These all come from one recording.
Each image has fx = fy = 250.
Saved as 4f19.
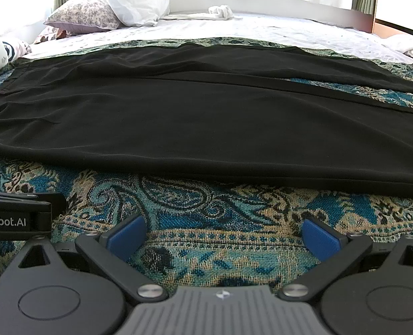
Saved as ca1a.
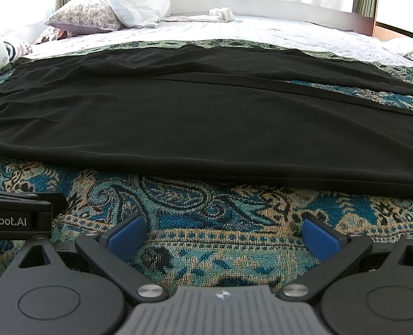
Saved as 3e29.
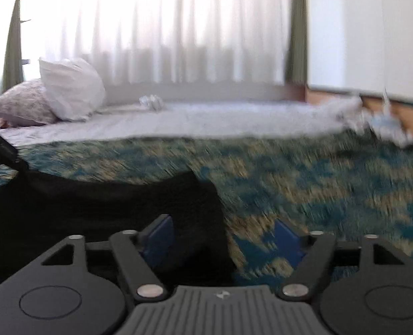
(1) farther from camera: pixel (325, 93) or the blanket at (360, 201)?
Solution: pixel (325, 93)
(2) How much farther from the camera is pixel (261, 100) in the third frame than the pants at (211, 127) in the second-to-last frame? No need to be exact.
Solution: 151 cm
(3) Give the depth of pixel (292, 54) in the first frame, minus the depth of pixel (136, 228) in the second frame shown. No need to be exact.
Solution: 37 cm
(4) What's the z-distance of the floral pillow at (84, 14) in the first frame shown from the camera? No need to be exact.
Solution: about 93 cm
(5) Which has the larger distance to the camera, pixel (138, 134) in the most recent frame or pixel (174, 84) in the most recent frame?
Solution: pixel (174, 84) in the most recent frame
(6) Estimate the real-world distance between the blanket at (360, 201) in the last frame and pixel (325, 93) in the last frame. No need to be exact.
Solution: about 132 cm
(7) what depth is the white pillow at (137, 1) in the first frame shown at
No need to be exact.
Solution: about 94 cm
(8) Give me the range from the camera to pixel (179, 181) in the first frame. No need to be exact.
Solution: about 18 cm
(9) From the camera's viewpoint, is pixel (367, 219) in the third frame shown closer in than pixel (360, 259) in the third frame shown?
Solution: no
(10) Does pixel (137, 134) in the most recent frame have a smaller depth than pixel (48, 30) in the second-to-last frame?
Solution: yes
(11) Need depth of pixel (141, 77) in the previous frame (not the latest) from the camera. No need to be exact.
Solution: about 35 cm
